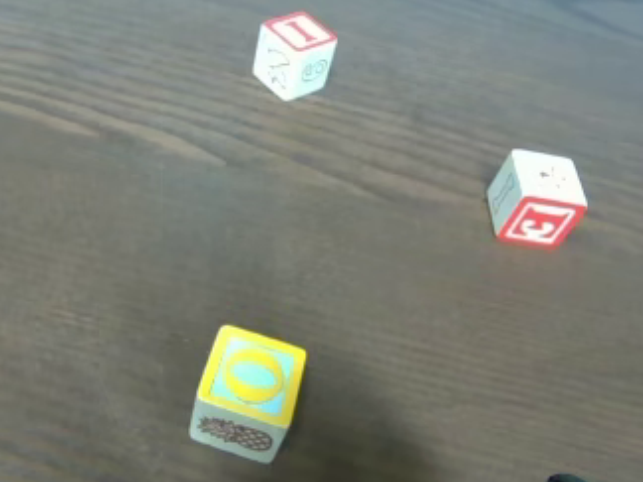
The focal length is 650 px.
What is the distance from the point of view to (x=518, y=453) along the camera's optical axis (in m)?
0.24

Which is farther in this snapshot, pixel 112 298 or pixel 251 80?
pixel 251 80

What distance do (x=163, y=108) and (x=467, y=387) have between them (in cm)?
19.6

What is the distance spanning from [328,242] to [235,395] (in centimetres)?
10.8

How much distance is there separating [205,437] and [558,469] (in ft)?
0.43

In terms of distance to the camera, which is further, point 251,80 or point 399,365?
point 251,80

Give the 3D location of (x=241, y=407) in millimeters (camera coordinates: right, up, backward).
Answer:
(-25, -51, -195)

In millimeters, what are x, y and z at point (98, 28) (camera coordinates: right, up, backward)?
(-126, 120, -355)

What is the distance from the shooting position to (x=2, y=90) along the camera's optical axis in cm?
30.4

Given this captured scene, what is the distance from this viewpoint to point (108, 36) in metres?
0.35

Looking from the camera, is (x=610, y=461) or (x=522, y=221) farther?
(x=522, y=221)

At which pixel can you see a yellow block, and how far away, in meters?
(247, 393), 0.197 meters

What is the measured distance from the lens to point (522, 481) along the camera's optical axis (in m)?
0.24

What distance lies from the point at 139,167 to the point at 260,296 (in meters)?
0.09

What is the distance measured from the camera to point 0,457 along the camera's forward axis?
0.632 ft

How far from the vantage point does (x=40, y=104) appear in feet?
1.00

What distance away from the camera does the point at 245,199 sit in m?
0.29

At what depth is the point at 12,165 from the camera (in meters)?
0.27
